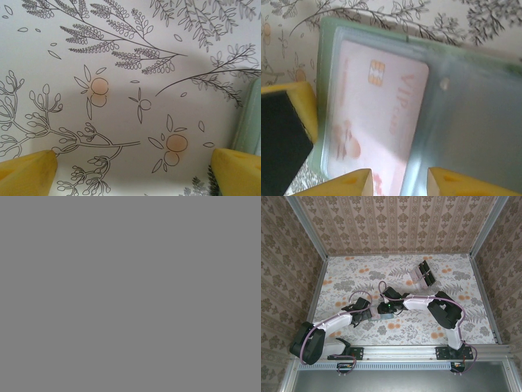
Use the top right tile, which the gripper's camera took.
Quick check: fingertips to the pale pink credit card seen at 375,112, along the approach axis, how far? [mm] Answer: ~37 mm
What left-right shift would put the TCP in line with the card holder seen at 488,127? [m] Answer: right by 0.035 m
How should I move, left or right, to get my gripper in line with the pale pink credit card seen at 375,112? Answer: left
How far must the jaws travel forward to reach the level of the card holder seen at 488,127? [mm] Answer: ~5 mm
